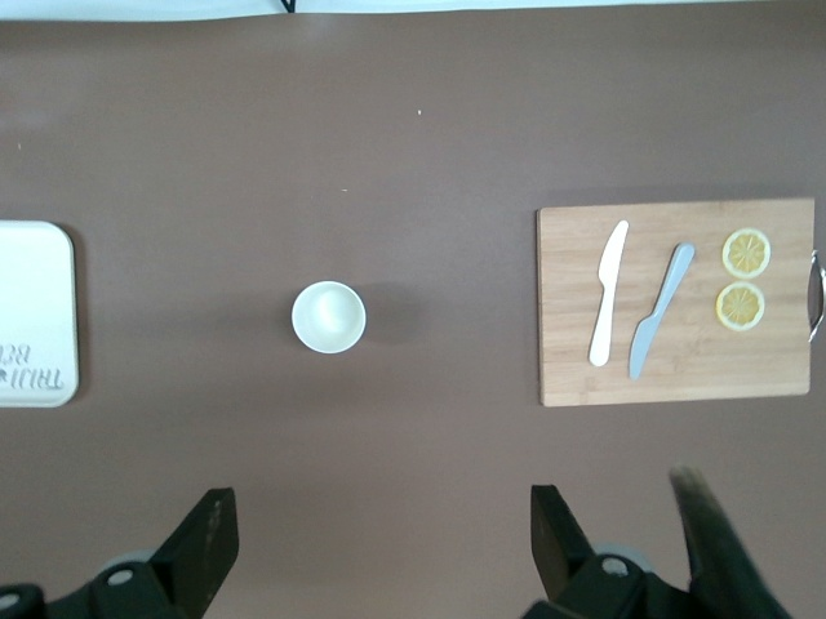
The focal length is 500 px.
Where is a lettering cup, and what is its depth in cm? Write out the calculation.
Position in the image: (328, 310)
Edge pixels: (292, 317), (365, 317)
Size in the image = 365 - 292 = 73 px
Actual size ≈ 8.5 cm
Distance = focal length · actual size / size in the image = 500 · 8.5 / 73 = 58.2 cm
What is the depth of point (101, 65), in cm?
57.3
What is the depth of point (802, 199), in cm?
59.1
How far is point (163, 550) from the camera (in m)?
0.116
